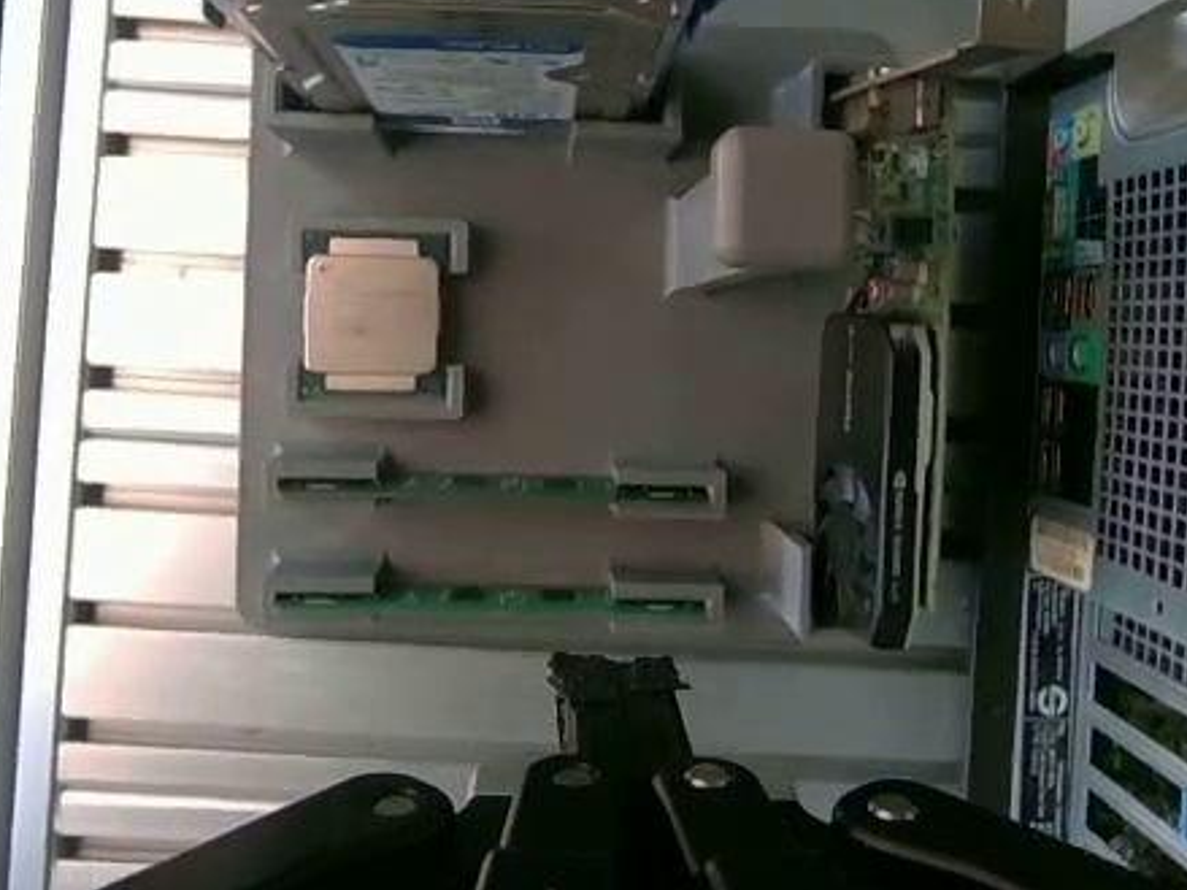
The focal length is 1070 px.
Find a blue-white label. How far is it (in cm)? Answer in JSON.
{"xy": [471, 82], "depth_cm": 28.2}
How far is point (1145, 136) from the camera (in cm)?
29.9
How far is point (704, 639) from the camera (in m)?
0.36
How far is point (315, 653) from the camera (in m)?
0.36
